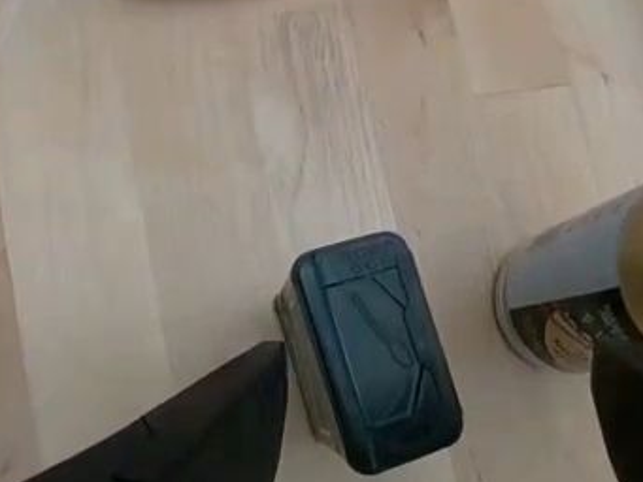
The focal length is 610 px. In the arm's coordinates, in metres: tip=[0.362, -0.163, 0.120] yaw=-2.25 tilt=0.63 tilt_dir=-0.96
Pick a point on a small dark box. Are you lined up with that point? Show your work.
Small dark box: pixel (364, 347)
Where the gripper would land, going straight down: (382, 380)
Gap right in the picture ≈ -0.004 m
Gap up in the picture ≈ 0.008 m
Picture right, in the arm's axes = (cos(yaw), sin(yaw)) = (cos(-2.25), sin(-2.25)) = (-0.628, -0.778)
Picture up, in the arm's axes = (-sin(yaw), cos(yaw)) = (0.778, -0.628)
Move = gap right × picture right + gap up × picture up = -0.004 × (-0.628, -0.778) + 0.008 × (0.778, -0.628) = (0.009, -0.002) m
Target = tip + move = (0.362, -0.163) + (0.009, -0.002) = (0.371, -0.165) m
Distance to move = √(0.009² + (-0.002)²) = 0.009 m
Lined up (within 0.02 m)? 0.009 < 0.02, so yes
